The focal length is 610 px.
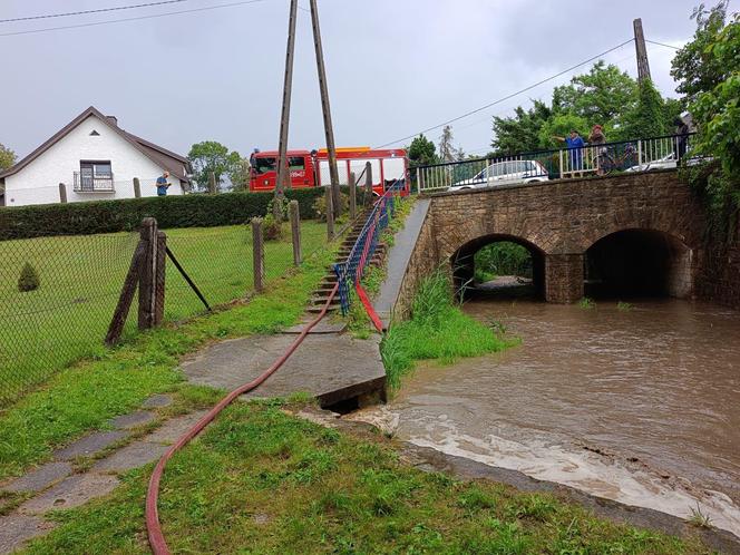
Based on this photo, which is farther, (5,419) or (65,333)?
(65,333)

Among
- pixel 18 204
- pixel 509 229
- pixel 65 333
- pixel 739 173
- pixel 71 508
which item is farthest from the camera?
pixel 18 204

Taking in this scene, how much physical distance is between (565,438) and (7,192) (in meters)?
30.4

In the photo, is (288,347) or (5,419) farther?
(288,347)

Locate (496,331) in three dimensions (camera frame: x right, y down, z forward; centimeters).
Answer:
(278, 119, 1333)

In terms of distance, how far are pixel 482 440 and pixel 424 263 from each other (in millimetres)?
10849

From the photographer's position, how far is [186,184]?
37.2 metres

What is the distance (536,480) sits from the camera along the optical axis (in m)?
4.05

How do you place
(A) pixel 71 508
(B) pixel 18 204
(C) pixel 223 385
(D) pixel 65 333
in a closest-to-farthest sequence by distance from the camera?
(A) pixel 71 508 → (C) pixel 223 385 → (D) pixel 65 333 → (B) pixel 18 204

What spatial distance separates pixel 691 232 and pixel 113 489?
1748cm

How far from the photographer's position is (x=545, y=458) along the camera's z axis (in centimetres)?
534

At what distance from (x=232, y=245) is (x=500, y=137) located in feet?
84.7

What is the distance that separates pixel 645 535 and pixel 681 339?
10150 mm

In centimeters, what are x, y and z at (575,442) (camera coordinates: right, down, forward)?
(198, 159, 584)

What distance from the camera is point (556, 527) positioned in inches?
127

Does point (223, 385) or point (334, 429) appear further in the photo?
point (223, 385)

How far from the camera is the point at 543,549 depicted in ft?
9.91

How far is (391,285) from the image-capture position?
12297 mm

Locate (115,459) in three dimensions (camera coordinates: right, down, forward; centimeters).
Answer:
(-181, 130, 432)

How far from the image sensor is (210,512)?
11.0 ft

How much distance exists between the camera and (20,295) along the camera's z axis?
11562 millimetres

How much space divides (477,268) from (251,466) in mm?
30141

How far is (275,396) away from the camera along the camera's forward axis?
19.1 ft
